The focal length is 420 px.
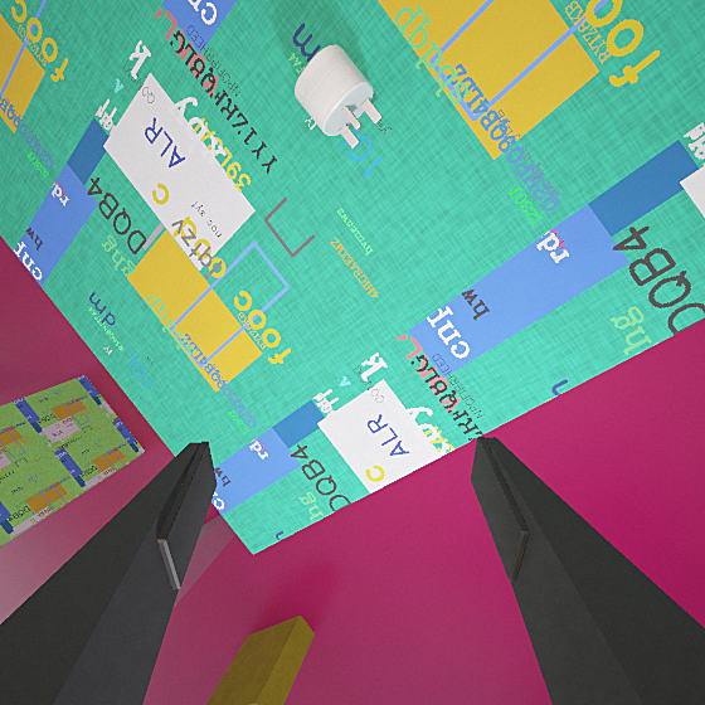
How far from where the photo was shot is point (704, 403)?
1.026 m

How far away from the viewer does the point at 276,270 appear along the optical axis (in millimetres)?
360

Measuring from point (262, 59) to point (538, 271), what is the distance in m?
0.258

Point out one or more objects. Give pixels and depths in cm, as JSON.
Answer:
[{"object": "charger", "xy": [335, 93], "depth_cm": 26.5}]

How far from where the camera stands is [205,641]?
1.969 metres

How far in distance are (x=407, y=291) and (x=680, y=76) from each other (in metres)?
0.205

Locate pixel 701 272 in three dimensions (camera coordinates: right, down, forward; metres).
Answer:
(0.222, -0.051, 0.265)

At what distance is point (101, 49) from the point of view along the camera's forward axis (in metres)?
0.353

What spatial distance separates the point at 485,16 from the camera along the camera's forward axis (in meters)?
0.263

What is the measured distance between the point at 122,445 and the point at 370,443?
5.287 ft

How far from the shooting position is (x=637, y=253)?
27.3cm

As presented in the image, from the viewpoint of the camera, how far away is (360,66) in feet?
0.963

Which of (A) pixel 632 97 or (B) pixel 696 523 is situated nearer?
(A) pixel 632 97

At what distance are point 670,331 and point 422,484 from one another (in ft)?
3.789

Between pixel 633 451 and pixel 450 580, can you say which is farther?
pixel 450 580

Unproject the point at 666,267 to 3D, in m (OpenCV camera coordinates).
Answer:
(0.204, -0.055, 0.270)

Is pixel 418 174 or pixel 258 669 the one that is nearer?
pixel 418 174

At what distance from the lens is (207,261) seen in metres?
0.380
